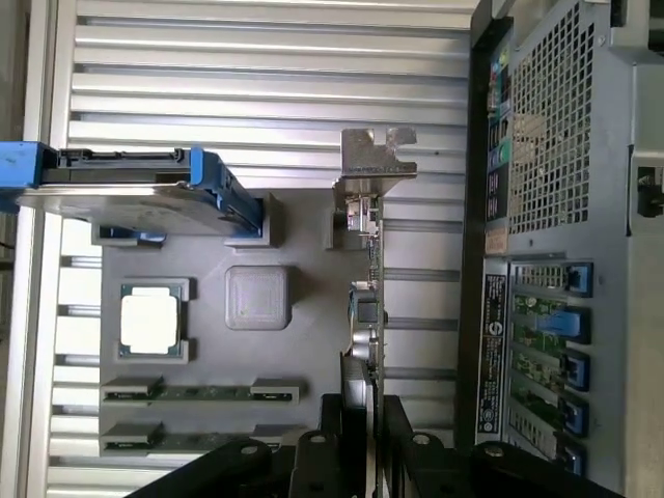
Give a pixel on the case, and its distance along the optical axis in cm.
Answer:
[561,125], 21.2 cm

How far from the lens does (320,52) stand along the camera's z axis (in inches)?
13.26

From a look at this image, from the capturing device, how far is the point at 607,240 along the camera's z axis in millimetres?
168

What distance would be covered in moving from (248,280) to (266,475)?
3.84 inches

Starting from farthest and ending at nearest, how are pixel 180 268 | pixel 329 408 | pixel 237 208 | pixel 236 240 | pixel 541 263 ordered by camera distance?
pixel 180 268 → pixel 236 240 → pixel 541 263 → pixel 237 208 → pixel 329 408

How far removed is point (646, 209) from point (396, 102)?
0.220 metres

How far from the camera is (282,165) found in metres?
0.334

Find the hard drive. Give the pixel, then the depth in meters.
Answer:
[135,192], 0.176 meters

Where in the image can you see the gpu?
(371,281)

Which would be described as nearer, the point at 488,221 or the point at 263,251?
the point at 488,221

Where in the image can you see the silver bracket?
[371, 155]

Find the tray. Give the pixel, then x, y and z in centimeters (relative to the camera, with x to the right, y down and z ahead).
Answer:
(311, 342), at (-1.5, 7.0, 32.3)

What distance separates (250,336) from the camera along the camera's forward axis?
322 mm

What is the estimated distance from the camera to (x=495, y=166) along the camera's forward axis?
0.975 ft

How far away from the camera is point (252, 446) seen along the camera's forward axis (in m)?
0.103

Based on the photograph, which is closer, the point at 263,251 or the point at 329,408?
the point at 329,408

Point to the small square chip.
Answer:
[149,321]

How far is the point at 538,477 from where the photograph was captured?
0.296ft

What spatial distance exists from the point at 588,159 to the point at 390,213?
0.534 feet

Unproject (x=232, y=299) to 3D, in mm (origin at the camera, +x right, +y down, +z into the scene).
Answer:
(-44, 20, 182)

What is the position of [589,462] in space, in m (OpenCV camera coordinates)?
(0.110, 0.089, 0.172)

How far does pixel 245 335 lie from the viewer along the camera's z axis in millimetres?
322

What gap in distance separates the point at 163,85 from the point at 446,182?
0.247 meters
